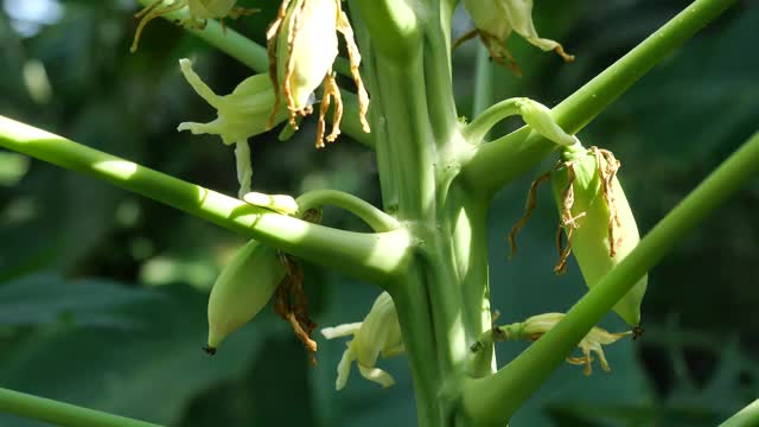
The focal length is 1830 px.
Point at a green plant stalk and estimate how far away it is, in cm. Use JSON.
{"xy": [350, 206], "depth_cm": 65.2}
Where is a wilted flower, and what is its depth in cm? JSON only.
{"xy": [235, 116], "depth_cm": 65.1}
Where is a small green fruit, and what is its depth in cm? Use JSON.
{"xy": [242, 290], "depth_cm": 64.5}
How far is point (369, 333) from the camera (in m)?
0.680
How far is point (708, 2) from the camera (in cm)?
62.6
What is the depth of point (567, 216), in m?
0.646
